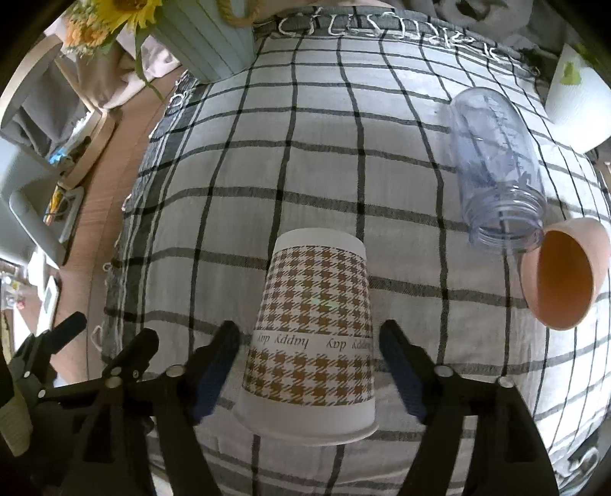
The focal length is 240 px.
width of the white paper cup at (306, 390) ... 5 cm
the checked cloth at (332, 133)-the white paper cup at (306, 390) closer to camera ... the white paper cup
